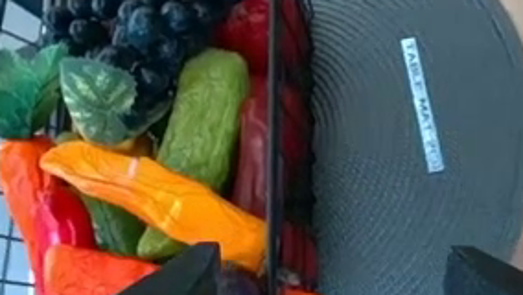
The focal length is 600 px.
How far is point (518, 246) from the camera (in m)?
0.339
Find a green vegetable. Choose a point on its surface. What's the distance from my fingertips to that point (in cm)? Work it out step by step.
Where the fingertips would meet: at (344, 273), depth ~ 11.0 cm
Green vegetable: at (17, 83), depth ~ 36.5 cm
Ahead = object depth - fingertip depth = 36.5 - 11.0 = 25.5 cm
Right of the fingertips ~ -17.7 cm
Down from the fingertips ~ -7.1 cm
Straight-line distance = sqrt(ahead**2 + right**2 + down**2) = sqrt(25.5**2 + (-17.7)**2 + (-7.1)**2) = 31.8 cm
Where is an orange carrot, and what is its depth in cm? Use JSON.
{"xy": [91, 275], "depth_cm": 29.5}
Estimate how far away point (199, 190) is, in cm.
28.7
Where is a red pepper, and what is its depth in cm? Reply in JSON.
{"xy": [61, 216], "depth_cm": 31.1}
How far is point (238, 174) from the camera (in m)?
0.323
